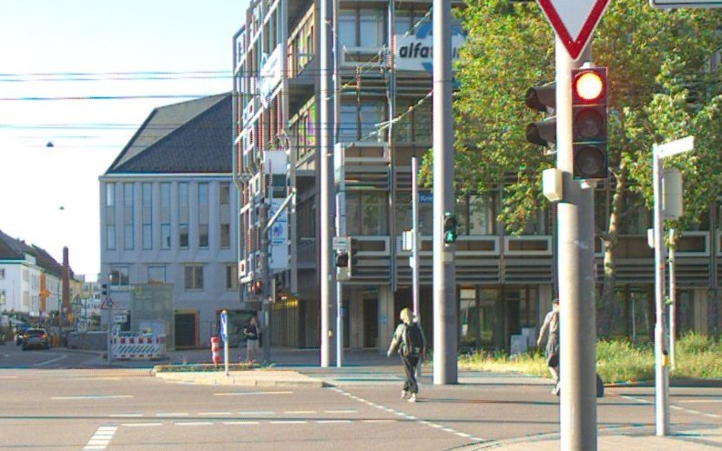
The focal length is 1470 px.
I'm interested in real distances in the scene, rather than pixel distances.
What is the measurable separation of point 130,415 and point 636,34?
43.4 metres

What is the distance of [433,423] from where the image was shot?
67.2ft

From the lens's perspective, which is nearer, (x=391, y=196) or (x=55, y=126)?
(x=55, y=126)

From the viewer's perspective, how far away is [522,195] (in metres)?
63.4

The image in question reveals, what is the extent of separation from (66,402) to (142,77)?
37.2ft

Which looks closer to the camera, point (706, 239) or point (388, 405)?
point (388, 405)

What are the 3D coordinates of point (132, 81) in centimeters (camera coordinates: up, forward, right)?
(320, 3421, -533)

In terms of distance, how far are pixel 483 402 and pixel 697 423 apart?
483 centimetres

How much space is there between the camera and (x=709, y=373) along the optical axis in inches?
1196

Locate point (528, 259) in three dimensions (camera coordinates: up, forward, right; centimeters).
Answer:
(-150, 6737, 757)

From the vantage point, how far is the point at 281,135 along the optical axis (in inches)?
2750

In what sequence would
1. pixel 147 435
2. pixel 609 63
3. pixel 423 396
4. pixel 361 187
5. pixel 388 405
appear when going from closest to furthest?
pixel 147 435
pixel 388 405
pixel 423 396
pixel 609 63
pixel 361 187

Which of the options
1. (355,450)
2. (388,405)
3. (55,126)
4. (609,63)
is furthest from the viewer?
(609,63)

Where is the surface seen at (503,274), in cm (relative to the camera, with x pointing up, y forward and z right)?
(-212, 6709, 640)

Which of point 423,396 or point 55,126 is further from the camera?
point 55,126

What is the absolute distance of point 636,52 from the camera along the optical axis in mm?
61642

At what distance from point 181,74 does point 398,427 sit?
16401 millimetres

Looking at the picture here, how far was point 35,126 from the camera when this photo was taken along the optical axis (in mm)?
33802

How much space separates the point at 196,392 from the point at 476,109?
32626mm

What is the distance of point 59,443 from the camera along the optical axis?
17.4m

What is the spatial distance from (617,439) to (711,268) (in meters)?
52.9

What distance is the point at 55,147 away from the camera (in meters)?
36.7

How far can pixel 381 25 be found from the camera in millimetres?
68158
